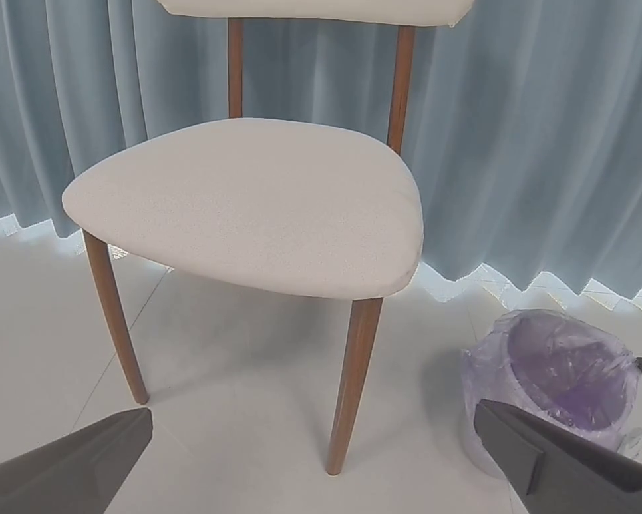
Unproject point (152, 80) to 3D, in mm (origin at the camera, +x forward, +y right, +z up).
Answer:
(578, -327, 342)

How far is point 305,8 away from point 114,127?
539 millimetres

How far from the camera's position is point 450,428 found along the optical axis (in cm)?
60.1

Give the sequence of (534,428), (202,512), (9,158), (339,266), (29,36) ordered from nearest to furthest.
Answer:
(534,428), (339,266), (202,512), (29,36), (9,158)

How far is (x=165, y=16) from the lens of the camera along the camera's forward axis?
20.25 inches

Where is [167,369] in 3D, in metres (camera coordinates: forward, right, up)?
(0.660, -0.315, -0.235)

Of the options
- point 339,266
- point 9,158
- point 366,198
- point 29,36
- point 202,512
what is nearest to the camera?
point 339,266

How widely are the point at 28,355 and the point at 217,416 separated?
1.575ft

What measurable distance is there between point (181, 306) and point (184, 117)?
0.434 meters

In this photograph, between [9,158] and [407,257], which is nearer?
[407,257]

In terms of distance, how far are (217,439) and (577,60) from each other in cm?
102.2

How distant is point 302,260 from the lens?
0.914 feet

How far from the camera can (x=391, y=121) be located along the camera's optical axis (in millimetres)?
557

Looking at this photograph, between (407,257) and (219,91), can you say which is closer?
(407,257)

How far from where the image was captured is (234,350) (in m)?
0.709

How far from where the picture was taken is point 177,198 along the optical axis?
32.9 centimetres

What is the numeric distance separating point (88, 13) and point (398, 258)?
30.03 inches

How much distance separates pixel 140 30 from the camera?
0.513 meters

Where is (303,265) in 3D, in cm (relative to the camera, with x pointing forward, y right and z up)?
(27.5, -1.4, -0.7)

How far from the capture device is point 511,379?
0.440m

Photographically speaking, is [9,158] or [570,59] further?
[9,158]

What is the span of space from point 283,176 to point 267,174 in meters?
0.019

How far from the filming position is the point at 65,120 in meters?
0.653
